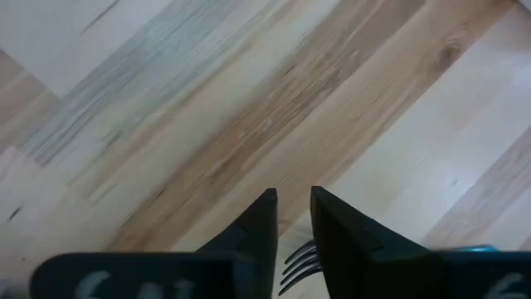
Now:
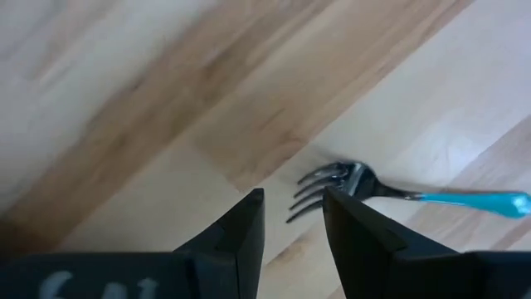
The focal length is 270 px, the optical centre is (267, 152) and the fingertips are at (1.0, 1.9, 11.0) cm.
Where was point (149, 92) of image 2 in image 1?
[169, 197]
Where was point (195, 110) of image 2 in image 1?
[203, 207]
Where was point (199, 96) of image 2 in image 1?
[206, 197]
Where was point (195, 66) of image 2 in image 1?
[203, 176]
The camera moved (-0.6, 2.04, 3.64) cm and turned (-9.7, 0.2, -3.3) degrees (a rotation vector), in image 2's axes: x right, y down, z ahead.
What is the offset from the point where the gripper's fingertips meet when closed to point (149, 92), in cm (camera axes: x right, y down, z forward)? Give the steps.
Same point in image 1: (169, 197)
Lens distortion: small
Corrected for the turn = (169, 197) rotated by (9.7, -0.2, 3.3) degrees = (168, 145)
Shift in y = 145 − 92 = 53 px
Pixels from centre = 145 − 152 = -7 px
Depth = (focal length × move down − pixels from centre × move ahead) ÷ shift = (270 × 2.04 − (-7) × 3.64) ÷ 53 = (550.8 − (-25.48)) ÷ 53 = 576.28 ÷ 53 = 10.9 cm
Right of the camera = (x − centre x) × depth ÷ focal length = (149 − 267) × 10.9 ÷ 270 = -4.8 cm
Down from the camera = (y − centre y) × depth ÷ focal length = (92 − 152) × 10.9 ÷ 270 = -2.4 cm
Offset = (right, down, depth) − fingertips = (-4.8, -2.4, 10.9) − (1.0, 1.9, 11.0) = (-5.8, -4.3, -0.1) cm
If I closed now, would that point be between the fingertips? no
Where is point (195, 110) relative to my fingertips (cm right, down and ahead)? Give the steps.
Same point in image 1: (203, 207)
Lens distortion: small
Corrected for the turn = (203, 207) rotated by (9.7, -0.2, 3.3) degrees = (201, 157)
Shift in y = 157 − 110 = 47 px
Pixels from centre = 157 − 152 = 5 px
Depth = (focal length × move down − pixels from centre × move ahead) ÷ shift = (270 × 2.04 − 5 × 3.64) ÷ 47 = (550.8 − 18.2) ÷ 47 = 532.6 ÷ 47 = 11.3 cm
Right of the camera = (x − centre x) × depth ÷ focal length = (195 − 267) × 11.3 ÷ 270 = -3.0 cm
Down from the camera = (y − centre y) × depth ÷ focal length = (110 − 152) × 11.3 ÷ 270 = -1.8 cm
Offset = (right, down, depth) − fingertips = (-3.0, -1.8, 11.3) − (1.0, 1.9, 11.0) = (-4.0, -3.7, 0.3) cm
If I closed now, would that point be between the fingertips? no
